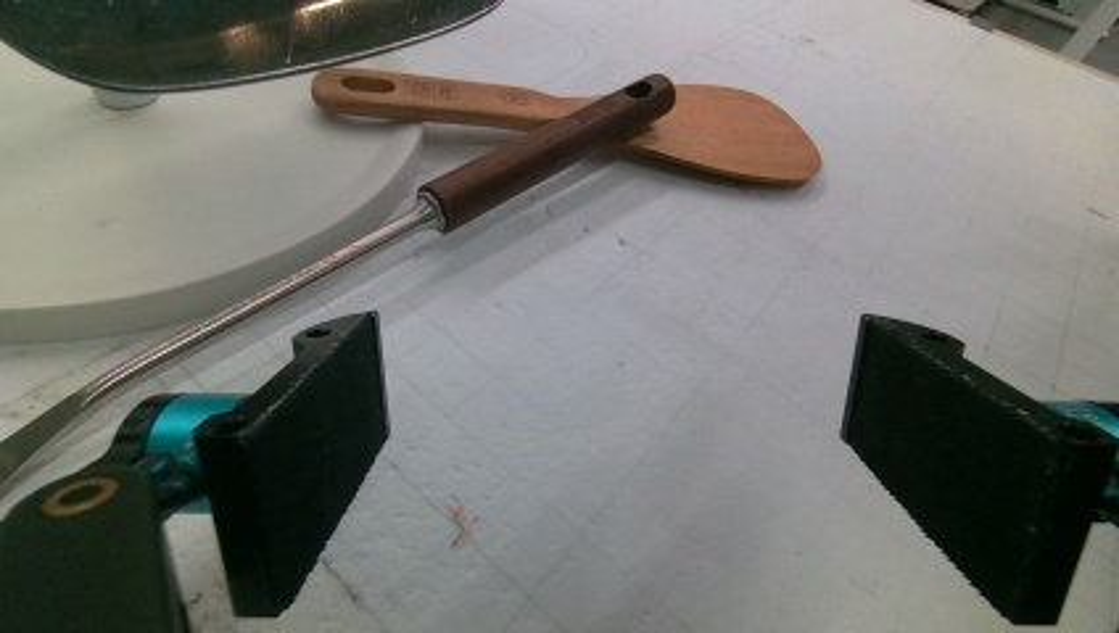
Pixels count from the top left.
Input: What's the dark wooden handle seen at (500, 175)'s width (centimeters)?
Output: It's about 1.7 centimeters across.
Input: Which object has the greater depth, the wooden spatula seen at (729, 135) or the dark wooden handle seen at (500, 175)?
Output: I think the wooden spatula.
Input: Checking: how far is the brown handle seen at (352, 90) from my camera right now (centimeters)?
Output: Depth: 22.3 centimeters.
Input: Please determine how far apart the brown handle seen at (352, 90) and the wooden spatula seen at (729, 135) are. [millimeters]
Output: The distance is about 165 millimeters.
